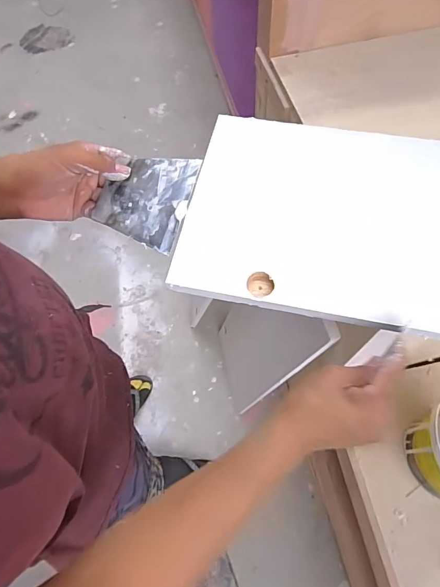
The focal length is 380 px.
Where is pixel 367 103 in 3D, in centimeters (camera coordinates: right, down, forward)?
(24.9, -32.7, 59.5)

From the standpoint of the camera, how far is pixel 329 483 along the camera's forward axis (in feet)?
3.987

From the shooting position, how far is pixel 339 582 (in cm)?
117.7

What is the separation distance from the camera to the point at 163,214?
1.264 ft

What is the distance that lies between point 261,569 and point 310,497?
0.237 metres

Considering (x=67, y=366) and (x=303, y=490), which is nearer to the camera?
(x=67, y=366)

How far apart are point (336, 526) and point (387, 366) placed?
100.6 cm

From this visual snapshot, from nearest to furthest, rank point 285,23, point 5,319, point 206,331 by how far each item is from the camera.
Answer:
point 5,319 → point 285,23 → point 206,331

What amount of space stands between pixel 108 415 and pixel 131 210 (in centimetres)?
30.5

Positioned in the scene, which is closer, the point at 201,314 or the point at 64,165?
the point at 64,165

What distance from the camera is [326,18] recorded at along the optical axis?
0.613 meters

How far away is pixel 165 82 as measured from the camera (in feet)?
6.829

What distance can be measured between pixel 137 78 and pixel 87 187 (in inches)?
80.95

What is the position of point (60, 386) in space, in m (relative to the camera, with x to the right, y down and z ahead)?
(-0.142, 0.078, 0.352)

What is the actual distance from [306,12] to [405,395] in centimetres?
79.9

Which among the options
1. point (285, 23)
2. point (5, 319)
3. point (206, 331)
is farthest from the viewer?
point (206, 331)

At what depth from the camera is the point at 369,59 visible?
640mm

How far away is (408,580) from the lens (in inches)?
30.32

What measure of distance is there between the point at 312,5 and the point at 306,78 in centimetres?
12.1

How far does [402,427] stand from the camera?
84.9 centimetres

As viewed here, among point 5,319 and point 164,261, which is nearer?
point 5,319

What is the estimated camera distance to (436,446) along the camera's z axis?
0.669m

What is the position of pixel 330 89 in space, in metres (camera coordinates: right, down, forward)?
(0.192, -0.362, 0.613)
